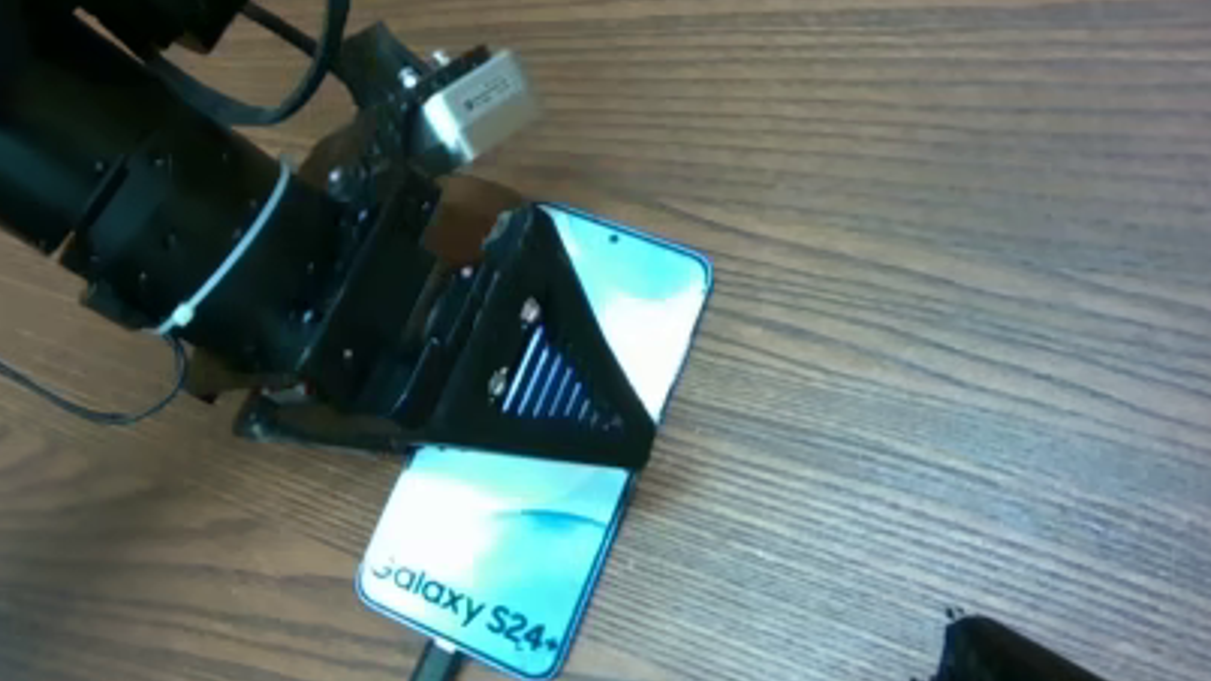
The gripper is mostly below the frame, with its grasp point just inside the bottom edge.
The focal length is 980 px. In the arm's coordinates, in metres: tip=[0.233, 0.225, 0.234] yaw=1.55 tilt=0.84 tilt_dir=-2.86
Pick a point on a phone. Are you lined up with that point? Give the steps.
Phone: at (495, 531)
Spot straight below the gripper: (711, 671)
Gap right in the image ≈ -0.070 m
Gap up in the image ≈ 0.046 m
Image right, in the arm's axes = (cos(yaw), sin(yaw)) = (cos(1.55), sin(1.55)) = (0.021, 1.000)
Image up, in the arm's axes = (-sin(yaw), cos(yaw)) = (-1.000, 0.021)
Move = gap right · image right + gap up · image up = -0.070 · (0.021, 1.000) + 0.046 · (-1.000, 0.021) = (-0.047, -0.069) m
New position = tip + move = (0.233, 0.225) + (-0.047, -0.069) = (0.186, 0.156) m
Length of the move = √((-0.047)² + (-0.069)²) = 0.083 m
Lined up (within 0.02 m)? 0.083 ≥ 0.02, so no
